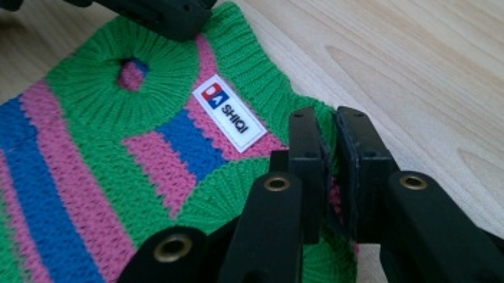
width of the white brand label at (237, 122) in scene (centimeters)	1.4
